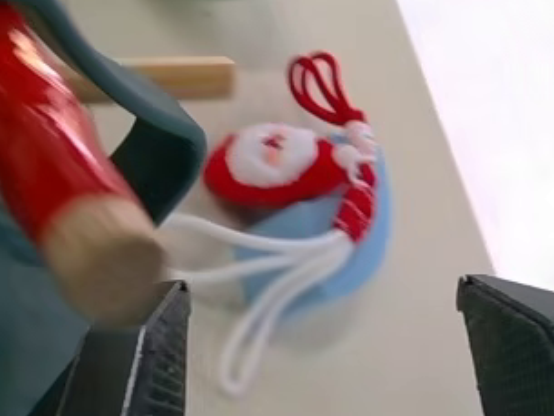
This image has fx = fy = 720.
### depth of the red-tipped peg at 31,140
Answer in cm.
7.9

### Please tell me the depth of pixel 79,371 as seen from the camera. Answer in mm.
72

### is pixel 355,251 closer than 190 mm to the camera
no

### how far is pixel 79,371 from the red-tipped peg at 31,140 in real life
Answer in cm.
2.6

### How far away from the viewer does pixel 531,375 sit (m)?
0.076

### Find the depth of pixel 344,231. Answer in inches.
14.4

